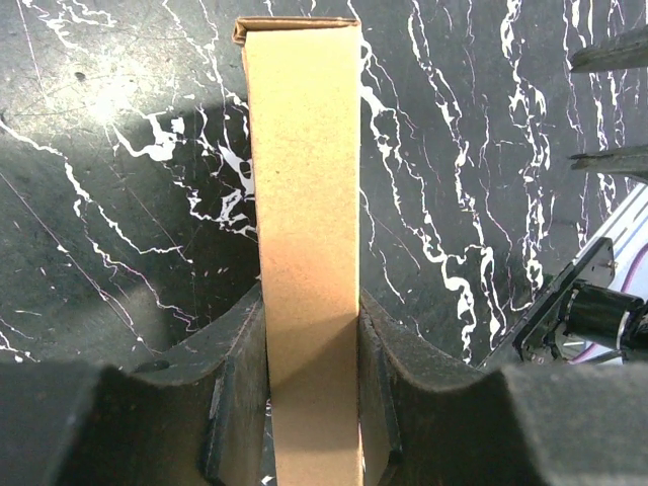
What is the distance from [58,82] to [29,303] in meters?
0.10

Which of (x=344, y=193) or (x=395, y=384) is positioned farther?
(x=344, y=193)

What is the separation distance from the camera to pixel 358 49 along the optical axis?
10.3cm

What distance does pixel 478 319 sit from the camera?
1.212 ft

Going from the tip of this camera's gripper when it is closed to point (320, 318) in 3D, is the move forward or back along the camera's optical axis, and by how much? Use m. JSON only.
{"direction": "back", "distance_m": 0.029}

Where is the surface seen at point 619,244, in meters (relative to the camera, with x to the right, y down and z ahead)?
(0.398, -0.002, 0.515)

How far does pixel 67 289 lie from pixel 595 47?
0.26 metres

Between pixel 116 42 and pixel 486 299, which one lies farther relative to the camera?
pixel 486 299

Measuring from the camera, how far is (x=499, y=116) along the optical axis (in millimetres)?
330

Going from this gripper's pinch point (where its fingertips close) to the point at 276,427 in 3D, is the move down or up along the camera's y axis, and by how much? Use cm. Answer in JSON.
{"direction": "down", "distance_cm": 4.1}

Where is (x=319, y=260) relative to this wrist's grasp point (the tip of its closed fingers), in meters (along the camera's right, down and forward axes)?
(0.003, -0.015, -0.033)

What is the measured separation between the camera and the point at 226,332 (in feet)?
0.32

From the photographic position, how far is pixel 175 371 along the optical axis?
2.75 inches

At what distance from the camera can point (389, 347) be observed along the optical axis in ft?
0.28

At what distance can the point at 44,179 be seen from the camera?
0.17m

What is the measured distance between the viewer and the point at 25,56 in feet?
0.52

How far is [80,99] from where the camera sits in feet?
0.56

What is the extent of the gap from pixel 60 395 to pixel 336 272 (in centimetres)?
8.9

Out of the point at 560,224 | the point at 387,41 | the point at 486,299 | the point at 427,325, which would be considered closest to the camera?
the point at 387,41

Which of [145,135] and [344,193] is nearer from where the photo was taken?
[344,193]

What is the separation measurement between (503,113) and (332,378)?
299 millimetres

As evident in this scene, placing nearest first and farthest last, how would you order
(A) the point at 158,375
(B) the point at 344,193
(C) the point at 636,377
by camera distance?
1. (C) the point at 636,377
2. (A) the point at 158,375
3. (B) the point at 344,193

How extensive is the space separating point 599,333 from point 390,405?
451 millimetres

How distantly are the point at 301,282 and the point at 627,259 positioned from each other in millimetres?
605

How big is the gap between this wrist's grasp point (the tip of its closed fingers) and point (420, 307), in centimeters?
19.5

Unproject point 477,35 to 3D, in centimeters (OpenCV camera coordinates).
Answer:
(12.2, -15.9, 29.7)

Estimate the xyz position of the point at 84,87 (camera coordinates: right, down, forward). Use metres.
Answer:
(-0.102, -0.069, 0.172)
